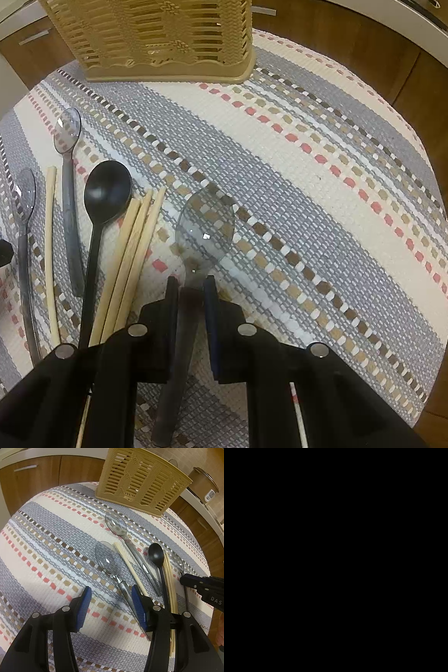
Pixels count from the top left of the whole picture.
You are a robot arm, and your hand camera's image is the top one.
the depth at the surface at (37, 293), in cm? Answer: Looks like 13 centimetres.
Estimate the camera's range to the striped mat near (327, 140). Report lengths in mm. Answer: About 160 millimetres.
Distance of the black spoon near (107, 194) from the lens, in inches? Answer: 5 inches, roughly.
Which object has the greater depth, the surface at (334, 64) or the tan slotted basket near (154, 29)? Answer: Looks like the surface at (334, 64).
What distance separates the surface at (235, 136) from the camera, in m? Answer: Somewhere near 0.16 metres.
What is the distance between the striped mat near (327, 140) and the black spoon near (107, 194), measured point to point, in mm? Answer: Around 161 millimetres, point to point.
